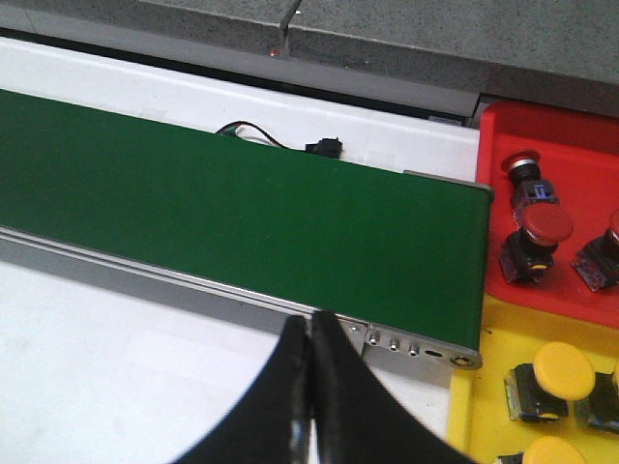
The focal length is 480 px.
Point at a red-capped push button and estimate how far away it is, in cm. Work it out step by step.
Location: (548, 224)
Edge pixels: (547, 203), (547, 246)
Span in the image = 246 − 203 = 43 px
Actual span ≈ 3.7 cm
Distance = focal length × actual span ÷ span in the image = 480 × 3.7 ÷ 43 = 41.3 cm
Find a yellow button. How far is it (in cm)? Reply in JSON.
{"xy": [564, 371], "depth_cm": 31.1}
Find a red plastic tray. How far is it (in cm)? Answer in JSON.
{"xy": [576, 144], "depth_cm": 52.4}
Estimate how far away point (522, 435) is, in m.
0.359
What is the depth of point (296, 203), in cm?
40.4
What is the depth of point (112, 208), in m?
0.403
